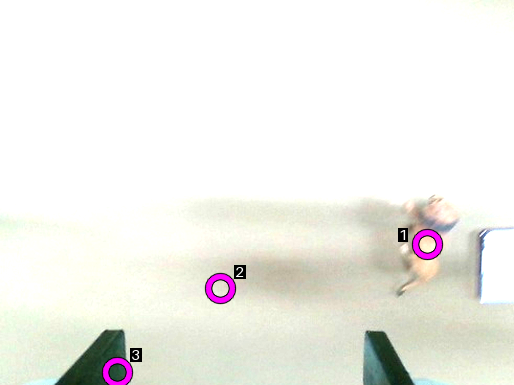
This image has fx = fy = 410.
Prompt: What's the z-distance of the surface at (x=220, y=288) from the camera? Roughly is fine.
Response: approximately 47 cm

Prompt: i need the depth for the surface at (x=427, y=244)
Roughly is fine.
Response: approximately 42 cm

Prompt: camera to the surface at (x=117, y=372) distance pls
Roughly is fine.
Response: approximately 15 cm

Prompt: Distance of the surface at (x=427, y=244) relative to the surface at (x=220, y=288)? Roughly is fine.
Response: approximately 23 cm

